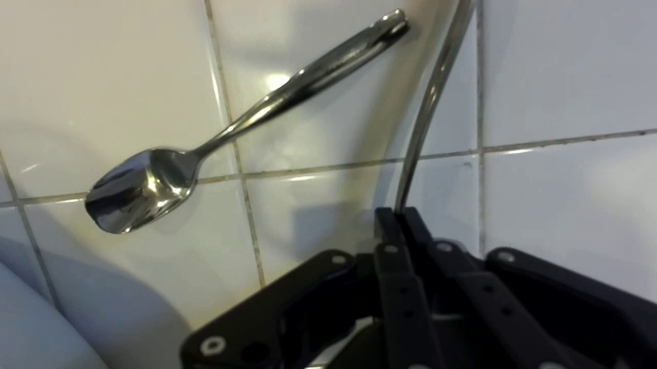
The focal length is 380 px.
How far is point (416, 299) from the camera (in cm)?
9.4
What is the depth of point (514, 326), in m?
0.083
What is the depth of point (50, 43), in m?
0.167
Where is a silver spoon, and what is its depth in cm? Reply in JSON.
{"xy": [287, 98], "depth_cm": 17.0}
